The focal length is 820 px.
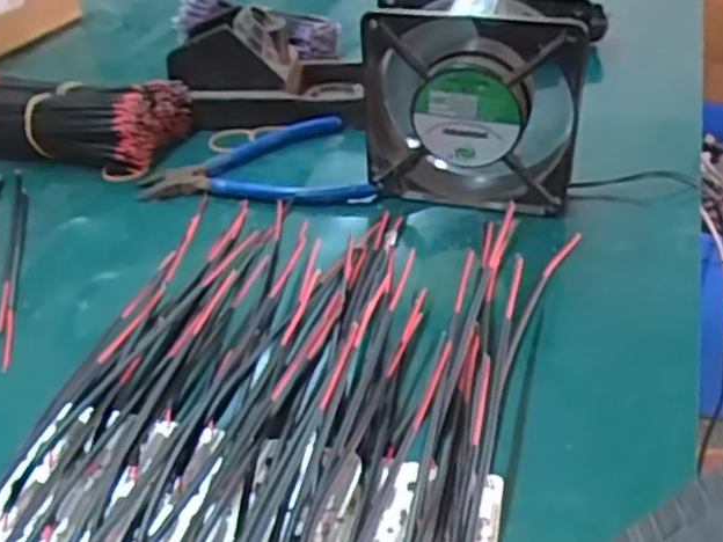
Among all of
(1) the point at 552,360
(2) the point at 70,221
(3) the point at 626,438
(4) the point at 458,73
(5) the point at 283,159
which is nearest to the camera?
(3) the point at 626,438

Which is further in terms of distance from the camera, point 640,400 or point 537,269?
point 537,269

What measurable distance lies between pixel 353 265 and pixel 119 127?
20.2cm

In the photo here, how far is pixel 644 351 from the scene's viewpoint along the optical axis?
1.298 ft

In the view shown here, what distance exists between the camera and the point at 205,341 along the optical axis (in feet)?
1.262

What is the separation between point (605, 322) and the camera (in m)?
0.415

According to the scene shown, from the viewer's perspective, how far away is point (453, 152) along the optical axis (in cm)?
48.8

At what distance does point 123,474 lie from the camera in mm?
332

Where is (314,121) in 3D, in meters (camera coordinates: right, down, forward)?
(-0.034, -0.108, 0.594)

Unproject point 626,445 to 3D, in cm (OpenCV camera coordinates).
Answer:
(11.0, 7.3, 34.9)

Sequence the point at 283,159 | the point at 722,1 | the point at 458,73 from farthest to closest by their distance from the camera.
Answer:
the point at 722,1, the point at 283,159, the point at 458,73

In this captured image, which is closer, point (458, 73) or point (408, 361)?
point (408, 361)

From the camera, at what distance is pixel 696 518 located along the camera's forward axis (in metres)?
0.171

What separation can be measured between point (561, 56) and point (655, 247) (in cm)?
12.1

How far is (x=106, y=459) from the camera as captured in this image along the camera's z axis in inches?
13.42

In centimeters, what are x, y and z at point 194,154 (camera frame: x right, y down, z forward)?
(-12.0, -8.4, 58.7)

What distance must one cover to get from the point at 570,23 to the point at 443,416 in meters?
0.215

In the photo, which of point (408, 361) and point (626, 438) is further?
point (408, 361)

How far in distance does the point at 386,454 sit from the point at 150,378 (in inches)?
4.57

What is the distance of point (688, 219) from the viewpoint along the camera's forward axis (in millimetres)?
497

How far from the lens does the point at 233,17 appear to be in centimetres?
60.2

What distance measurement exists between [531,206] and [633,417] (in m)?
0.170

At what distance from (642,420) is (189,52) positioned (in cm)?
40.4
